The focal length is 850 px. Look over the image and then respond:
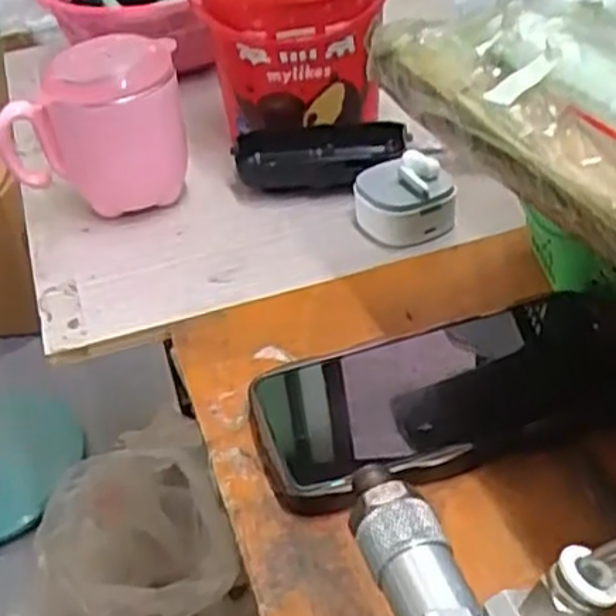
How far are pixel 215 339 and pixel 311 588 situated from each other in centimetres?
15.3

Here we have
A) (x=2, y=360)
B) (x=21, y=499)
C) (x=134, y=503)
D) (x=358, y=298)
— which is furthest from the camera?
(x=2, y=360)

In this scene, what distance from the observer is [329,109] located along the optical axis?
1.814 ft

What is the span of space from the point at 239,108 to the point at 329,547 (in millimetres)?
338

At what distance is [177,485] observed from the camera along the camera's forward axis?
44.68 inches

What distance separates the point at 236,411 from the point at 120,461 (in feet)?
2.060

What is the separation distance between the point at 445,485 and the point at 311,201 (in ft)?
0.809

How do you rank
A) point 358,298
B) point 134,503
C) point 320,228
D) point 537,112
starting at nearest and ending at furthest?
point 537,112 → point 358,298 → point 320,228 → point 134,503

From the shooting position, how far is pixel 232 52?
534mm

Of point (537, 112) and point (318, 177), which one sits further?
point (318, 177)

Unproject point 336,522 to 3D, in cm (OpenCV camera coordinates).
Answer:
(1.1, 8.3, 33.0)

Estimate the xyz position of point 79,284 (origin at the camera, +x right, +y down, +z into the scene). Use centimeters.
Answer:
(-13.2, -1.3, 48.9)

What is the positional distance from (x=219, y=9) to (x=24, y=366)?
1127 mm

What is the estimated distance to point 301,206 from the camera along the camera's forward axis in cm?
53.6

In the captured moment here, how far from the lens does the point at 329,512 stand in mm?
333

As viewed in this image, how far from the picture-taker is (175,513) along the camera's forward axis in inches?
44.66

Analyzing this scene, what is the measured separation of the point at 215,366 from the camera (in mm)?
412

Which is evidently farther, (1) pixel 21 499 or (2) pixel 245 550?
(1) pixel 21 499

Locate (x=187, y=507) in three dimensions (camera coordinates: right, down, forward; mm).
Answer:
(-162, 268, 1134)

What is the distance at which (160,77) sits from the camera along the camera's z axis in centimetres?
49.2

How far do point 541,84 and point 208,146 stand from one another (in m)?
0.345

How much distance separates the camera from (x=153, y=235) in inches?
20.53

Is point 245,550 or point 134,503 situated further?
point 134,503
